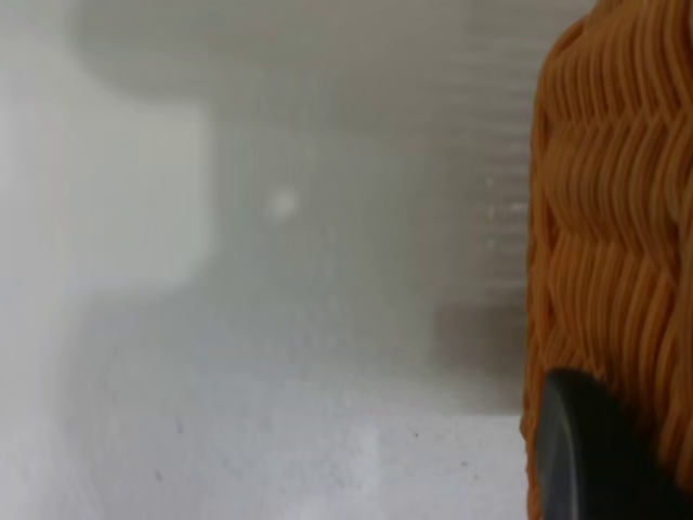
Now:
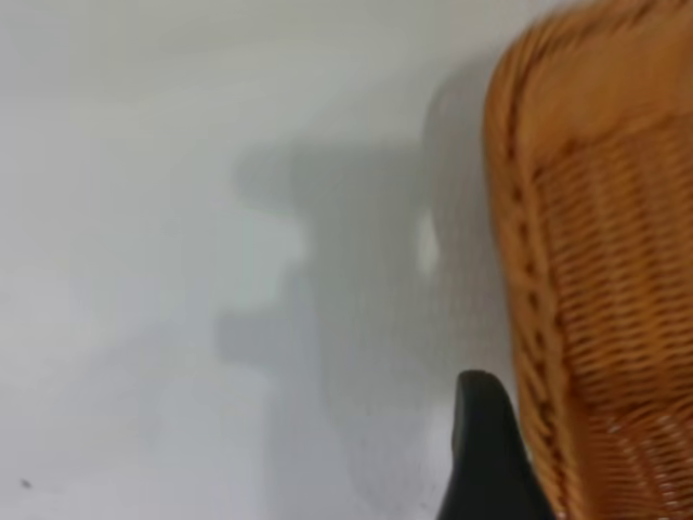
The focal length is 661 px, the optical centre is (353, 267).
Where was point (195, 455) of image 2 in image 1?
out of view
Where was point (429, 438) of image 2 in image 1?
[269, 463]
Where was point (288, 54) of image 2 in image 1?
out of view
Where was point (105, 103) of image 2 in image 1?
out of view
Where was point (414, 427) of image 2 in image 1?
[250, 442]
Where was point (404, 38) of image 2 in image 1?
out of view
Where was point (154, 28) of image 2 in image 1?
out of view
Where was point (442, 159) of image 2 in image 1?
[430, 27]
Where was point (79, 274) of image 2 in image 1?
out of view
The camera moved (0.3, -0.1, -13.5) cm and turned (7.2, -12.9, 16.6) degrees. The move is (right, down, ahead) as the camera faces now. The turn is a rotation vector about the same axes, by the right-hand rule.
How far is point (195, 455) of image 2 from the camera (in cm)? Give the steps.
Same point in image 1: out of view, so can't triangulate
Estimated depth: about 32.8 cm
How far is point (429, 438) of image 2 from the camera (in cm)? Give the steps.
Same point in image 1: (269, 463)
Lens distortion: small
Without the rotation = (269, 463) rotated by (-7.2, 12.9, -16.6) degrees = (492, 553)
Disparity in y = 553 - 438 = 115 px
Pixels from centre = 553 - 267 = 286 px
Depth = (focal length * move down - pixels from centre * move ahead) / disparity = (661 * (-0.1) - 286 * (-13.5)) / 115 = (-66.1 - (-3861)) / 115 = 3794.9 / 115 = 33.0 cm
